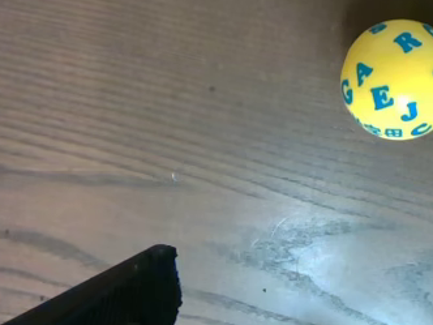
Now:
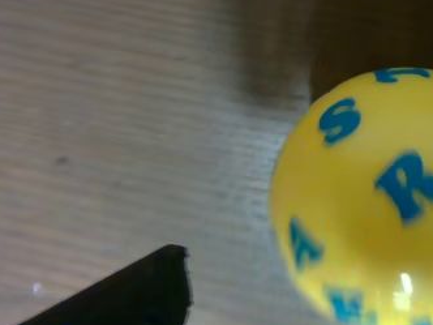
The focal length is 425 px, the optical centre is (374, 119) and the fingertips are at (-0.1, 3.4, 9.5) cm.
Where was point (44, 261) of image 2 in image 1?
[183, 156]
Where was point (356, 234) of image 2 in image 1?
[386, 59]
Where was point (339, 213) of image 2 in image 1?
[379, 53]
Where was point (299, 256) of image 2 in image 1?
[360, 79]
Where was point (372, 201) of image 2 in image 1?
[392, 46]
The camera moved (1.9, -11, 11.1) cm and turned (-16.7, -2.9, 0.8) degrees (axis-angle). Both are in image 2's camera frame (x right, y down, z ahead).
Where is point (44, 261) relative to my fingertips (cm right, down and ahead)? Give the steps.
Match in image 1: (183, 156)
Lens distortion: small
With the camera's turn undone = (183, 156) rotated by (16.7, 2.9, -0.8) degrees = (205, 34)
Shift in y = 34 - 261 = -227 px
Pixels from centre = 34 - 119 = -85 px
Depth = (focal length * move down - pixels from centre * move ahead) / shift = (425 * (-11) - (-85) * 11.1) / (-227) = (-4675 - (-943.5)) / (-227) = -3731.5 / (-227) = 16.4 cm
Right of the camera ~ -12.9 cm
Down from the camera ~ 5.6 cm
Offset = (right, down, depth) - fingertips = (-12.9, 5.6, 16.4) - (-0.1, 3.4, 9.5) = (-12.8, 2.2, 6.9) cm
Is that point where the fingertips would close? no
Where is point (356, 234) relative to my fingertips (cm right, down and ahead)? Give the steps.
Match in image 1: (386, 59)
Lens distortion: small
With the camera's turn undone = (386, 59) rotated by (16.7, 2.9, -0.8) degrees = (408, -78)
Shift in y = -78 - 234 = -312 px
Pixels from centre = -78 - 119 = -197 px
Depth = (focal length * move down - pixels from centre * move ahead) / shift = (425 * (-11) - (-197) * 11.1) / (-312) = (-4675 - (-2186.7)) / (-312) = -2488.3 / (-312) = 8.0 cm
Right of the camera = (x - centre x) * depth / focal length = (356 - 374) * 8.0 / 425 = -0.3 cm
Down from the camera = (y - centre y) * depth / focal length = (234 - 119) * 8.0 / 425 = 2.2 cm
Offset = (right, down, depth) - fingertips = (-0.3, 2.2, 8.0) - (-0.1, 3.4, 9.5) = (-0.2, -1.2, -1.5) cm
Is that point where the fingertips would close? maybe
